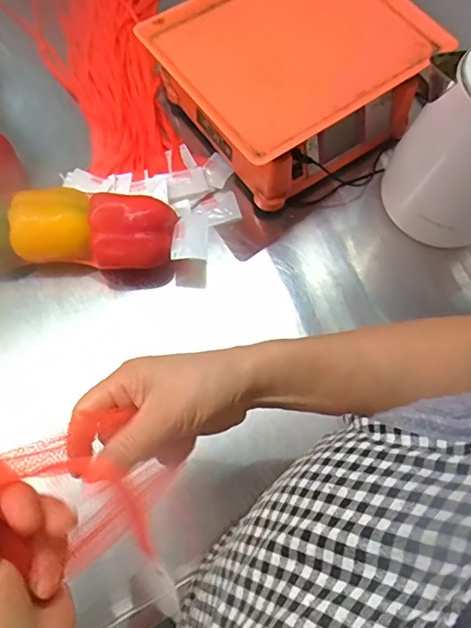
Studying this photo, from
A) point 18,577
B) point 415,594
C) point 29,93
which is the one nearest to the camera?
point 415,594

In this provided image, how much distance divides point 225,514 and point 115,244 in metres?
0.301

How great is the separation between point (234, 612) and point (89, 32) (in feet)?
2.509

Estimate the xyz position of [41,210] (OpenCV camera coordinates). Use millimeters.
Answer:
(-207, -111, 526)

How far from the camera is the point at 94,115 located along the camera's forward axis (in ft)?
2.146

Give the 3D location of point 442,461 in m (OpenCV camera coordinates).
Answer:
(0.086, 0.061, 0.205)

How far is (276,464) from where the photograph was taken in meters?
0.517

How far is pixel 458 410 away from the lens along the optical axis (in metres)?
0.232

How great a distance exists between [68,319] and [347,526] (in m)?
0.432

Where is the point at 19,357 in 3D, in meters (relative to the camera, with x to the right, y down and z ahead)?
(-0.234, 0.046, 0.543)

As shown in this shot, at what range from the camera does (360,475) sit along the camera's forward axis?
22.5 centimetres

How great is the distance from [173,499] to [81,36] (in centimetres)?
65.3

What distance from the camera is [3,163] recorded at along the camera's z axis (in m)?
0.560

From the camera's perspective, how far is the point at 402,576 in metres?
0.184

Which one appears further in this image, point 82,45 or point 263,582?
point 82,45

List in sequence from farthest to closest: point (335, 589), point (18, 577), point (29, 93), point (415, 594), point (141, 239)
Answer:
point (29, 93) > point (141, 239) > point (18, 577) > point (335, 589) > point (415, 594)

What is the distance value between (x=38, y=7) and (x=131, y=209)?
0.466 meters

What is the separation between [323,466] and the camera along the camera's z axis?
0.250 m

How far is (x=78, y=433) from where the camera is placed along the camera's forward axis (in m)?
0.342

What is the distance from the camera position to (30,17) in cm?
74.0

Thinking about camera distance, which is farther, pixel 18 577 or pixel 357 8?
pixel 357 8

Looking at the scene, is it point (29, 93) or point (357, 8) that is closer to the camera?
point (357, 8)
